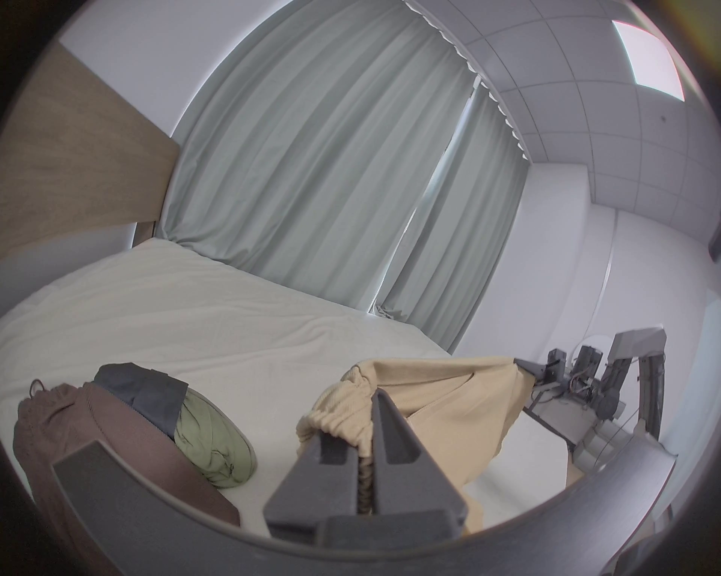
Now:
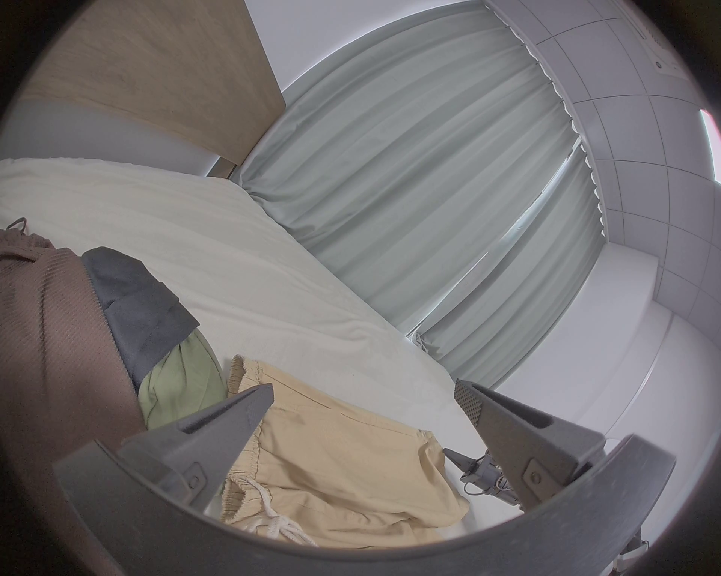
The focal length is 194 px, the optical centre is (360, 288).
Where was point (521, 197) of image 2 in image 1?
[432, 151]
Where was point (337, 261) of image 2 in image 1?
[280, 271]
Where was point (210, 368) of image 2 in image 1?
[207, 408]
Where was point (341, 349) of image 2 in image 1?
[302, 352]
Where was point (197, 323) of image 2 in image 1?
[187, 384]
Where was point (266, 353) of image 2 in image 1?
[241, 382]
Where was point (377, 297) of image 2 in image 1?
[328, 288]
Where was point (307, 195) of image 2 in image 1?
[230, 223]
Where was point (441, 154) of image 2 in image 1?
[341, 138]
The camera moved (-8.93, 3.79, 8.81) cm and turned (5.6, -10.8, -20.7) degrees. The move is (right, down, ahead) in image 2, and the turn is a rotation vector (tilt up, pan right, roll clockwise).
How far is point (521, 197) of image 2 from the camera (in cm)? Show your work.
Match in image 1: (432, 151)
Lens distortion: too large to triangulate
Estimated depth ≈ 103.6 cm
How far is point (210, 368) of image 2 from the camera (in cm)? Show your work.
Match in image 1: (207, 408)
Lens distortion: too large to triangulate
Estimated depth ≈ 15.6 cm
